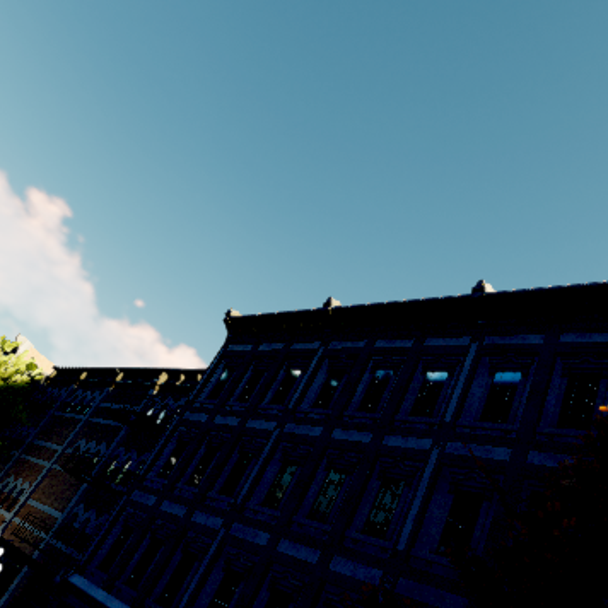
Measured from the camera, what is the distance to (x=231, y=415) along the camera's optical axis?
16.9 m

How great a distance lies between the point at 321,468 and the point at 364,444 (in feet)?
4.38

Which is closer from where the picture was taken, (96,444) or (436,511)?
(436,511)

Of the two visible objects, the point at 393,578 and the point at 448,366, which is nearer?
the point at 393,578

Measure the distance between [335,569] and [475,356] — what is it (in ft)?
19.0

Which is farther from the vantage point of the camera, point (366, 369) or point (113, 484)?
point (113, 484)

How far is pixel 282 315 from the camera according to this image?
1835 cm

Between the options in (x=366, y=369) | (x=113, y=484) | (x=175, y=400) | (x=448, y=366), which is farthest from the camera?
(x=175, y=400)

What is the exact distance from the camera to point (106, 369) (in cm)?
2715

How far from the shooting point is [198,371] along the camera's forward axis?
2166cm

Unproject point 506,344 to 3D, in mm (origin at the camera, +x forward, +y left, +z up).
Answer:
(12720, -4702, -952)

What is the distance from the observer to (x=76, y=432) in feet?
80.4

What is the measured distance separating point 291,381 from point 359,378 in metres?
2.68

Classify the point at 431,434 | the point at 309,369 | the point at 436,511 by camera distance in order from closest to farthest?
the point at 436,511 → the point at 431,434 → the point at 309,369

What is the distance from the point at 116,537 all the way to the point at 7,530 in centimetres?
916

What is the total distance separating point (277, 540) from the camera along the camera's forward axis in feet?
40.5

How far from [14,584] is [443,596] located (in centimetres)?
1631

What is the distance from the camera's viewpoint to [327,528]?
12.0m

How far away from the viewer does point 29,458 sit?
25.6 meters

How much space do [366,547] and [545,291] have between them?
6.88 meters

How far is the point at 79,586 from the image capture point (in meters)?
14.7

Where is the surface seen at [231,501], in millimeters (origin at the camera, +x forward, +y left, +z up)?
(14312, 1932, -5265)

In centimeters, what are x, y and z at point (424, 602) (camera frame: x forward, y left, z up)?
(958, -215, -534)
